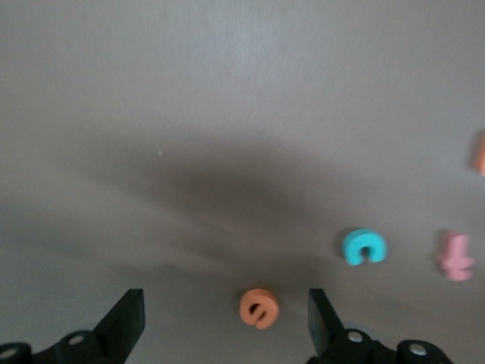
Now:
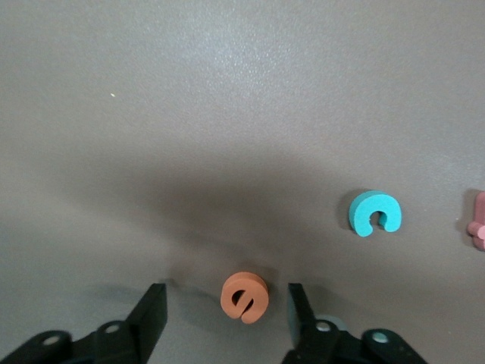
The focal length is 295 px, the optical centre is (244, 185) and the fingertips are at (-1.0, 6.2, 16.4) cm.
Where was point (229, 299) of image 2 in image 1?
[246, 309]
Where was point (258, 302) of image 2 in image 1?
[270, 313]
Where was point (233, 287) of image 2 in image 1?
[251, 300]
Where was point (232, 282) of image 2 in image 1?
[250, 297]
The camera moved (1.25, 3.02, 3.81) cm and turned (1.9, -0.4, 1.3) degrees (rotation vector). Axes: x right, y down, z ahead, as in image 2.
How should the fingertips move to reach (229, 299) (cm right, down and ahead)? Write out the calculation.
Match in image 1: (246, 309)
Lens distortion: small
Without the rotation = (246, 309) rotated by (-1.9, 0.4, -1.3) degrees = (251, 321)
Shift in x = 251 - 229 = 22 px
Pixels from centre = 251 - 244 = 7 px
Depth = (focal length * move right - pixels from centre * move ahead) / shift = (295 * 1.25 - 7 * 3.81) / 22 = (368.75 - 26.67) / 22 = 342.08 / 22 = 15.5 cm
Right of the camera = (x - centre x) * depth / focal length = (229 - 244) * 15.5 / 295 = -0.8 cm
Down from the camera = (y - centre y) * depth / focal length = (299 - 185) * 15.5 / 295 = 6.0 cm
Offset = (right, down, depth) - fingertips = (-0.8, 6.0, 15.5) - (-1.0, 6.2, 16.4) = (0.2, -0.2, -0.9) cm
Between the fingers? yes
